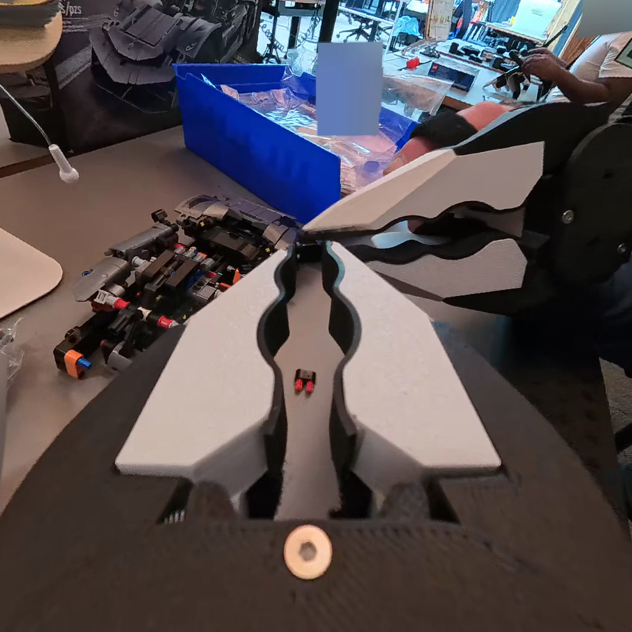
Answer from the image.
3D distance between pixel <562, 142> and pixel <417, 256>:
3.0 inches
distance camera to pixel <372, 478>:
2.9 inches
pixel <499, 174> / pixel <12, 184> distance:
17.9 inches
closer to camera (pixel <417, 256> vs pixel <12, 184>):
Pixel <417, 256>
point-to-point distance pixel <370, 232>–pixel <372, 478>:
3.7 inches
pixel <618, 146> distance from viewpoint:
6.1 inches
